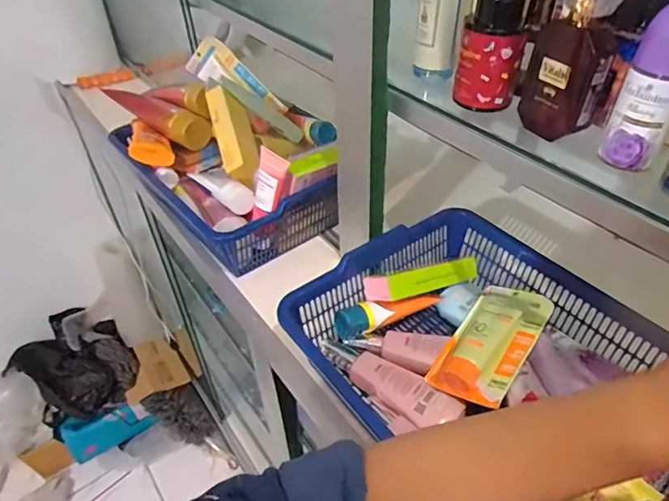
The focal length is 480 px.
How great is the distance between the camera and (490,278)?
585 millimetres

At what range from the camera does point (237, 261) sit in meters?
0.594

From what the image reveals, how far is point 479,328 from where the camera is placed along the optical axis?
0.470 m

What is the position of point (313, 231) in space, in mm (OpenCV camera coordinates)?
(-28, -26, 657)

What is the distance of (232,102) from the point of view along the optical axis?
0.653 m

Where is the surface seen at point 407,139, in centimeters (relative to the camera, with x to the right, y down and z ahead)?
(12.8, -19.4, 82.8)

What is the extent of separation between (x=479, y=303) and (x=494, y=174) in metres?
0.316

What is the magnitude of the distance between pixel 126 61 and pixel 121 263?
0.538m

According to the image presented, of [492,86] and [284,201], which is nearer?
[492,86]

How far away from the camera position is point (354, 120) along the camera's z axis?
1.704 ft

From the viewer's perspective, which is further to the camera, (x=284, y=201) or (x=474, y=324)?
(x=284, y=201)

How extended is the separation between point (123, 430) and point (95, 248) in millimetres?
562

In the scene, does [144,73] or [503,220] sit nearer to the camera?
[503,220]

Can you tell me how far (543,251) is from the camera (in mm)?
634

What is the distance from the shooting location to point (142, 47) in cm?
114.7

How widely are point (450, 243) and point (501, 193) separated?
0.207 metres

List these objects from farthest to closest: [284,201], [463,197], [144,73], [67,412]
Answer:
[67,412] > [144,73] > [463,197] > [284,201]

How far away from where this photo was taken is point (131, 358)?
146.4 centimetres

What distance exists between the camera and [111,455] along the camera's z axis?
1.411m

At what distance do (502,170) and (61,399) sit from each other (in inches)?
53.11

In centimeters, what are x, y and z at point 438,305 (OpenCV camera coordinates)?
(12.0, 6.3, 54.6)

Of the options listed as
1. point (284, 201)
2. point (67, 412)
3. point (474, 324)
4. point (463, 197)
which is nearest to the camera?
point (474, 324)

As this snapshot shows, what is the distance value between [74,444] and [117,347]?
284 millimetres
